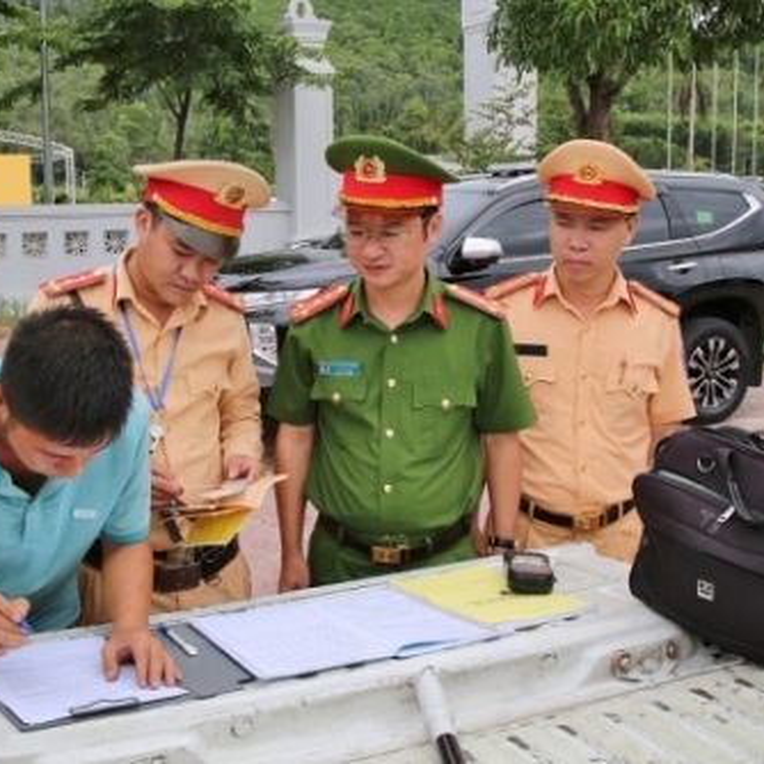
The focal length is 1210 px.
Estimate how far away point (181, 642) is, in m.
1.846
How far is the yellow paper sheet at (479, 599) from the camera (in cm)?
202.3
